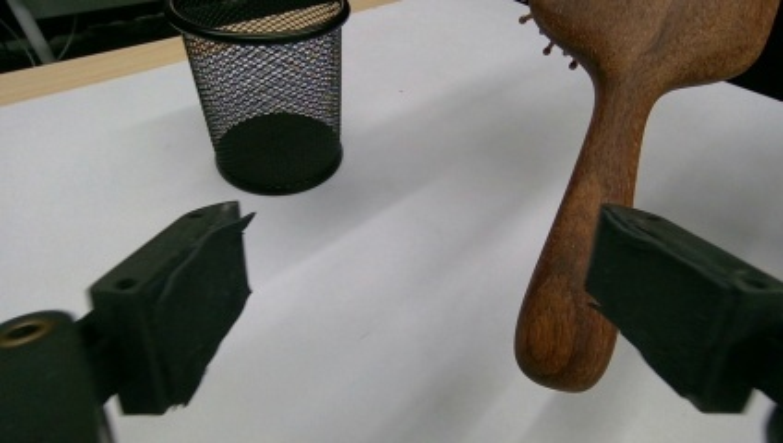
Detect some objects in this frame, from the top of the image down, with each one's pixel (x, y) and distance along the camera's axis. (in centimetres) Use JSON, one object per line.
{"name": "brown wooden hairbrush", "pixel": [634, 52], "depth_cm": 13.0}
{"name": "black mesh pen holder", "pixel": [266, 74], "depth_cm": 19.1}

